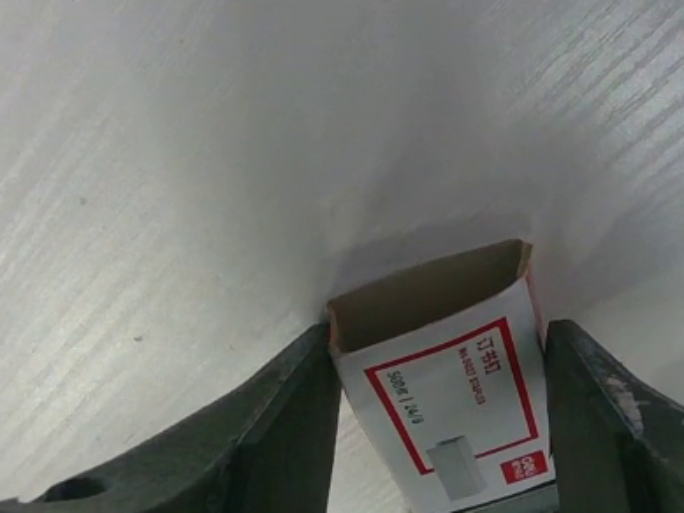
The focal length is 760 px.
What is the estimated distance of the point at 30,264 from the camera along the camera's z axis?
13.5cm

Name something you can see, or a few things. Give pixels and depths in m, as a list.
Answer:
- red-and-white staple box (447, 382): 0.143 m

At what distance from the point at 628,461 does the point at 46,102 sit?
9.3 cm

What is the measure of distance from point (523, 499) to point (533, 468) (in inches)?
0.55

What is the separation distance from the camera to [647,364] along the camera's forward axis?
0.163 metres

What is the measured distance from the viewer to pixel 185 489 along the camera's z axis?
0.075m

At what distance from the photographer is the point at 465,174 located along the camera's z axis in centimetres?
12.7

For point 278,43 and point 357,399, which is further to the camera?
point 357,399

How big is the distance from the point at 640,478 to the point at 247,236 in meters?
0.080

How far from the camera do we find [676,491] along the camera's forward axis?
0.067m

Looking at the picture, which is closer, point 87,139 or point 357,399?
point 87,139

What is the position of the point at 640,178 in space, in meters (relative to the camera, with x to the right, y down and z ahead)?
(0.053, -0.014, 0.129)

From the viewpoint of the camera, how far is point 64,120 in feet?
0.385

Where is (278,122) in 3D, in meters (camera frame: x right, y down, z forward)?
(-0.009, -0.021, 0.119)

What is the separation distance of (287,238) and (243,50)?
0.036 meters

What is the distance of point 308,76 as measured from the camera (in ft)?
0.373

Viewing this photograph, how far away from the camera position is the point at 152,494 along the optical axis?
0.241ft

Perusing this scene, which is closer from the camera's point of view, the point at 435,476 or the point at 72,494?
the point at 72,494
